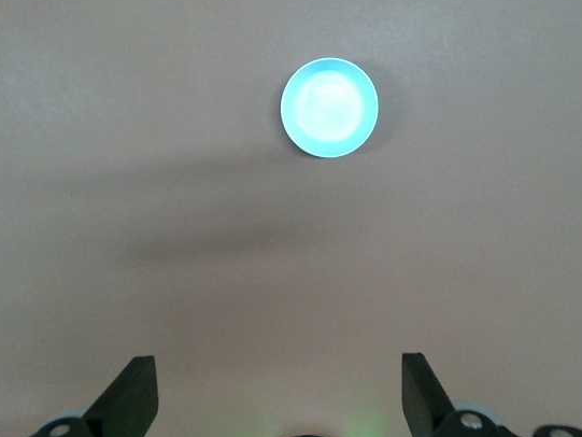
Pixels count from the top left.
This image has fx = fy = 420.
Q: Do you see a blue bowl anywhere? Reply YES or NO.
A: YES
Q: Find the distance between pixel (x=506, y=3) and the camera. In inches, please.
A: 19.5
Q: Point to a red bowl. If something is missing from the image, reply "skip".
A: skip
